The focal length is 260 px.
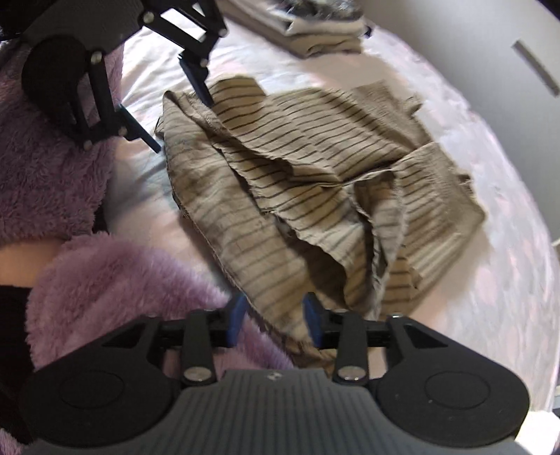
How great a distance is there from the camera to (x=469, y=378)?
0.146 feet

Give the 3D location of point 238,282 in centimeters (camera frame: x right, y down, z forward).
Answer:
(-2.9, 3.8, 19.9)

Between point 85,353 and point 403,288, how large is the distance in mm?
226

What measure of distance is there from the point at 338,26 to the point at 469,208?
0.46 m

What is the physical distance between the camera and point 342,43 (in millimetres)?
472

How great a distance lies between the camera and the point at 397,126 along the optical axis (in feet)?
1.20

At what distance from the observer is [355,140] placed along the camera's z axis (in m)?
0.31

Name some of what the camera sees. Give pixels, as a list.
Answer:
- grey wall (507, 42)

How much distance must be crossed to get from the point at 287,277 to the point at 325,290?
3.9 centimetres

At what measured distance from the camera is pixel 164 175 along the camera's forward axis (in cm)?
24.8

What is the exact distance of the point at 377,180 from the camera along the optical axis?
0.24 meters

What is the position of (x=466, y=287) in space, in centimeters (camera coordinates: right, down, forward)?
(28.8, 8.1, 31.0)

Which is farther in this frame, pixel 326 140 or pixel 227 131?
pixel 326 140

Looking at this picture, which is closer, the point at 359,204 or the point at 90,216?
the point at 90,216

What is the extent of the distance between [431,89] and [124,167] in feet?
2.89

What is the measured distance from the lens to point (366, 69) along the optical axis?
1.641 feet

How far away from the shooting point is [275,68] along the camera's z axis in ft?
1.24

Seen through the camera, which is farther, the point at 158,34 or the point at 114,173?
the point at 158,34
